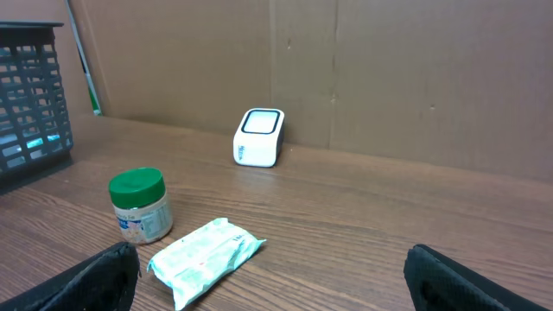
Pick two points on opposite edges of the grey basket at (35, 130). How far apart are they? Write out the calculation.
Actual size ≈ 27.1 cm
Opposite edges: (36, 22), (36, 166)
Size in the image = 166 - 22 = 144 px
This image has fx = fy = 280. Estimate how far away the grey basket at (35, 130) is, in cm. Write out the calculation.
Distance from the camera = focal length × actual size / size in the image = 280 × 27.1 / 144 = 52.7 cm
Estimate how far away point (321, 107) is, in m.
0.627
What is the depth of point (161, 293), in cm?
30.6
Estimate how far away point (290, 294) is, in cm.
30.1
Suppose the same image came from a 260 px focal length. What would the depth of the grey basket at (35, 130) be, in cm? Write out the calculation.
Distance from the camera = focal length × actual size / size in the image = 260 × 27.1 / 144 = 48.9 cm
